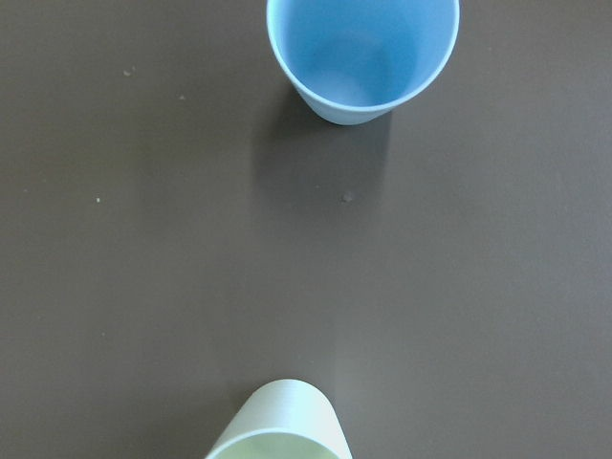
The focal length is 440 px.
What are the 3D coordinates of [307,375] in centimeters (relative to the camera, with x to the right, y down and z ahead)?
(0.0, 8.8, 26.6)

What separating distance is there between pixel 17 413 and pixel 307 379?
0.18m

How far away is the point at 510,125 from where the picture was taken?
257 mm

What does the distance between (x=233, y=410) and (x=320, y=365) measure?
0.195ft

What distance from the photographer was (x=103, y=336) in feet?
0.88

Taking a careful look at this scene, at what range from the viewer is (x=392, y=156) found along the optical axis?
25.9 cm

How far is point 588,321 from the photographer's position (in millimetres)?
260

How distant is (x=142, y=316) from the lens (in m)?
0.27

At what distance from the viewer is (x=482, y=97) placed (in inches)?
10.11

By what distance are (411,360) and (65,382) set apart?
21.1cm

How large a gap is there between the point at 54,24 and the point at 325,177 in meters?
0.18

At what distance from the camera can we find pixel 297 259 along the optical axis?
0.863 feet

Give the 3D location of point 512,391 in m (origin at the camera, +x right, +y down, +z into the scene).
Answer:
(0.122, 0.097, 0.262)

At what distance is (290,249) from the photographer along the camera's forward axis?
0.26 metres

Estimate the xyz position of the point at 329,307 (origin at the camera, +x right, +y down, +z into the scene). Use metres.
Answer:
(0.013, 0.047, 0.264)

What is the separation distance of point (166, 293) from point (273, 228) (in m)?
0.08

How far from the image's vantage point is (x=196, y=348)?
0.27 metres

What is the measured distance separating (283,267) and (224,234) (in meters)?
0.04
